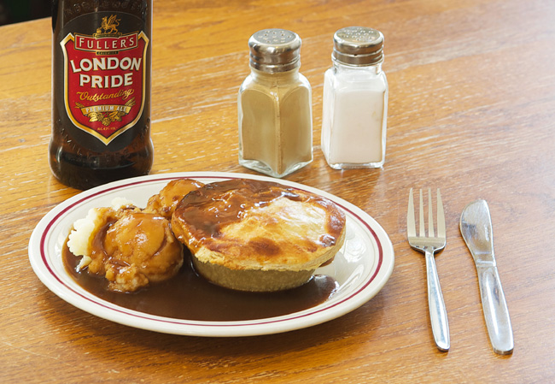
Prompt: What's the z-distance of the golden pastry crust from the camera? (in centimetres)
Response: 66.3

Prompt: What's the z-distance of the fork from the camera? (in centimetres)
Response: 71.7

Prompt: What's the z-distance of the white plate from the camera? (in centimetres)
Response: 71.0

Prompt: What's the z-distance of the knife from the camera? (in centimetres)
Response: 71.2

